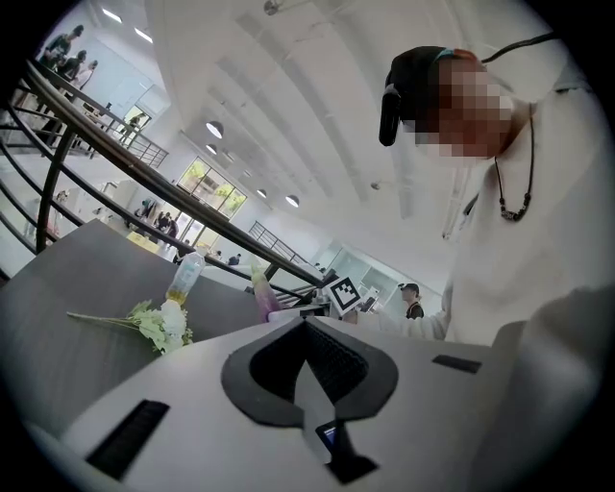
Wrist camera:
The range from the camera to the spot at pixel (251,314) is 0.6 m.
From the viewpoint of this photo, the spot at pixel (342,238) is 4.7 m away.
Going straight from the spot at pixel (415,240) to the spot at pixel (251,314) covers 4.1 m.
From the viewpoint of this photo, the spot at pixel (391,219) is 3.8 m away.
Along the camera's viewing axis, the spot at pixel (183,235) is 5.3 m out.
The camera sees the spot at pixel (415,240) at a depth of 3.2 m.
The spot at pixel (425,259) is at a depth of 2.9 m.
